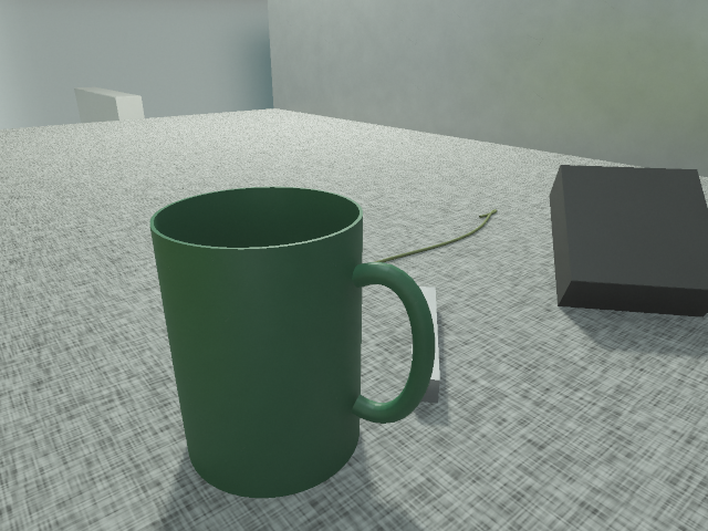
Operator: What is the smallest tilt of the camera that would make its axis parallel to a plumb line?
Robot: approx. 67 degrees
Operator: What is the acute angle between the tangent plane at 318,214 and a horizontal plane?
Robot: approx. 90 degrees
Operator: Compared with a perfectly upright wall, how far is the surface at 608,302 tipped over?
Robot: approx. 36 degrees
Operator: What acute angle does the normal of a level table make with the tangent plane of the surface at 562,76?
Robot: approx. 0 degrees
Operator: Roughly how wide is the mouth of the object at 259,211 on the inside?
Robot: approx. 91 millimetres
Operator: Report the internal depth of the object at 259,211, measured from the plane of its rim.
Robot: approx. 118 millimetres
